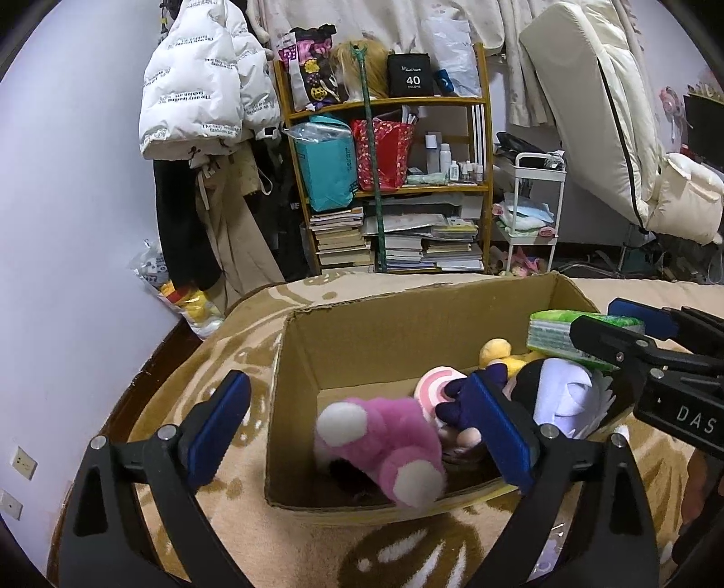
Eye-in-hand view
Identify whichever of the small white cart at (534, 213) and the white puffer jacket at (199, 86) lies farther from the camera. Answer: The small white cart is farther.
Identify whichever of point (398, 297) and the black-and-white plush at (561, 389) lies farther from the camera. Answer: Point (398, 297) is farther.
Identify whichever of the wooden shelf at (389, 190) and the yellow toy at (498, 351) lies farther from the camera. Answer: The wooden shelf is farther.
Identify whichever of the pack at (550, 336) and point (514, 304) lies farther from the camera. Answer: Point (514, 304) is farther.
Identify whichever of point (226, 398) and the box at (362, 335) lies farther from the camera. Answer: The box at (362, 335) is farther.
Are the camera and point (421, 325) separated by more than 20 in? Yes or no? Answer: no
